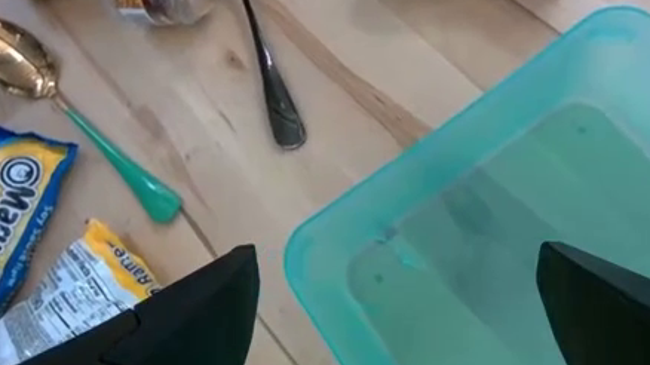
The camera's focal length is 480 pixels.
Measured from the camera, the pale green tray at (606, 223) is 23.0 cm away.
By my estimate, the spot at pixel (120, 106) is 32.7 cm from the camera.
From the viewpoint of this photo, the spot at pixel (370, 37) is 29.4 cm away.
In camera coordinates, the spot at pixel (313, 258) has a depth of 26.0 cm.
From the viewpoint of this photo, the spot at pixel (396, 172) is 20.6 cm away.
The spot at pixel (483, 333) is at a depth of 23.2 cm.
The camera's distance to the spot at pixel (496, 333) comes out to 23.0 cm.
